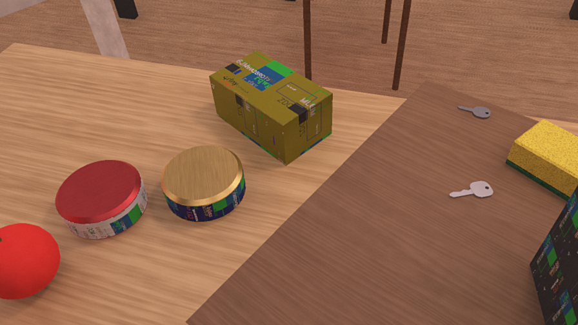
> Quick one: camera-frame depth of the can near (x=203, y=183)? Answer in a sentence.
Relative to the camera, the can near (x=203, y=183) sits at a depth of 45.9 cm.
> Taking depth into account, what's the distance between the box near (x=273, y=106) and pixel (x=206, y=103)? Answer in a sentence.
The distance from the box near (x=273, y=106) to pixel (x=206, y=103) is 14.5 cm.
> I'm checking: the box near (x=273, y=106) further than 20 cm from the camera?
yep
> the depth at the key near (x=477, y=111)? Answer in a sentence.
The key near (x=477, y=111) is at a depth of 56.2 cm.
